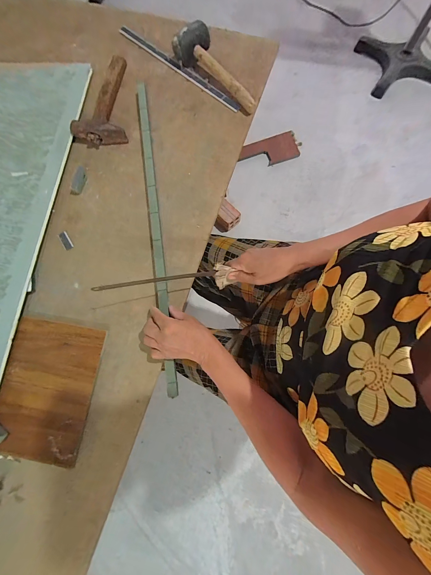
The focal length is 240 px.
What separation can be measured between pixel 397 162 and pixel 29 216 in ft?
4.643

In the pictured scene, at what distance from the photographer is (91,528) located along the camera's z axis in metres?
0.379

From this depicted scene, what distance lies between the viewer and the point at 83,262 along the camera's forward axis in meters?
0.488

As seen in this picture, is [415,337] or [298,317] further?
[298,317]

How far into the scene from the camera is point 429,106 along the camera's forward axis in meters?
1.088

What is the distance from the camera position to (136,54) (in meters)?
0.596

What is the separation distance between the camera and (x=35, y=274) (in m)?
0.473

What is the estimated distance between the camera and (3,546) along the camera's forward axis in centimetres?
37.8

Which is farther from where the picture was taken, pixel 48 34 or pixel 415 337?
pixel 48 34

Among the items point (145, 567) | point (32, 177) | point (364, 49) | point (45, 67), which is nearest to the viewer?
point (32, 177)

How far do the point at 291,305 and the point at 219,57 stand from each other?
627mm

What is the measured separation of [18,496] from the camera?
392 millimetres

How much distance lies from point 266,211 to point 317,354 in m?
0.925

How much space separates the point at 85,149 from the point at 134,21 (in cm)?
36.6

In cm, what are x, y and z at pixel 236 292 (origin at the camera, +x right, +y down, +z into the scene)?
(4.6, 1.1, 52.6)

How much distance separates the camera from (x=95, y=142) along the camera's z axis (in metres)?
0.528

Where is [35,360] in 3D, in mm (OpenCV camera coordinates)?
(-333, 135, 436)

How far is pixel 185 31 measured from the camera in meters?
0.520

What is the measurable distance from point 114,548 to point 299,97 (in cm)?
207.5

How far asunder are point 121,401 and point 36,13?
3.294 feet

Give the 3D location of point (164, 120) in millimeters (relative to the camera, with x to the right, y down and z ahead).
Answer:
(-118, -388, 551)

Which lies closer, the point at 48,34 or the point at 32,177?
the point at 32,177

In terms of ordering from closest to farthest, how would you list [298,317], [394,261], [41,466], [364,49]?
1. [394,261]
2. [298,317]
3. [41,466]
4. [364,49]
